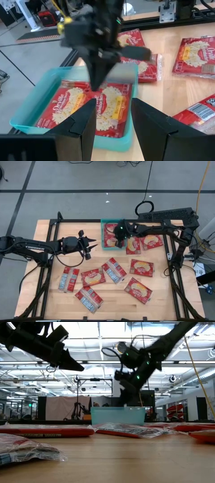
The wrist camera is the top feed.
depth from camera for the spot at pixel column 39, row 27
4.079 metres

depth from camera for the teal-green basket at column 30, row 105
0.343 metres

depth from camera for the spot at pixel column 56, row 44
2.927 metres

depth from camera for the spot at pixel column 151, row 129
0.074 metres

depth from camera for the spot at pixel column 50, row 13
3.646 metres

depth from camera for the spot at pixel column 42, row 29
3.911 metres

